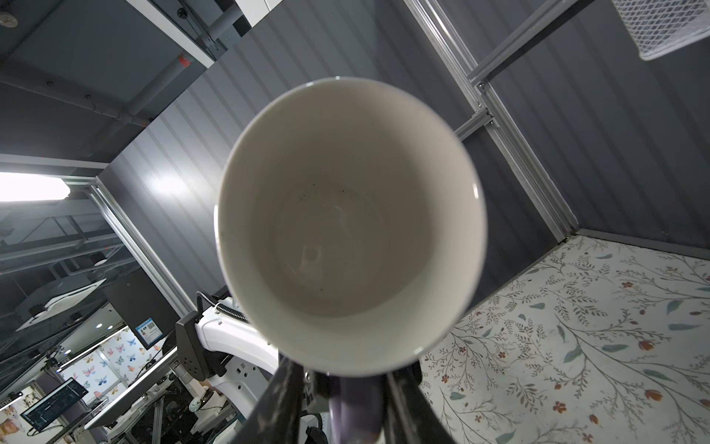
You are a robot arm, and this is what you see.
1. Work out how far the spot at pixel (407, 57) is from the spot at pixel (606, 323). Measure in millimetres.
~681 millimeters
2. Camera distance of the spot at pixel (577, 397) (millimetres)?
~368 millimeters
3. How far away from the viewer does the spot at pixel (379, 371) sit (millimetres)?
~62 millimeters
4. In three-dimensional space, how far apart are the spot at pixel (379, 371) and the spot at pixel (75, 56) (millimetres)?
~3027 millimeters
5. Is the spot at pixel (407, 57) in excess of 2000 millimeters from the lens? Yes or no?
no
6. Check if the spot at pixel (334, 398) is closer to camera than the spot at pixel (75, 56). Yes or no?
yes
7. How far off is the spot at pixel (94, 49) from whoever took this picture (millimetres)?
~1947 millimeters
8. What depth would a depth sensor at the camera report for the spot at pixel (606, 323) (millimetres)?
~421 millimeters
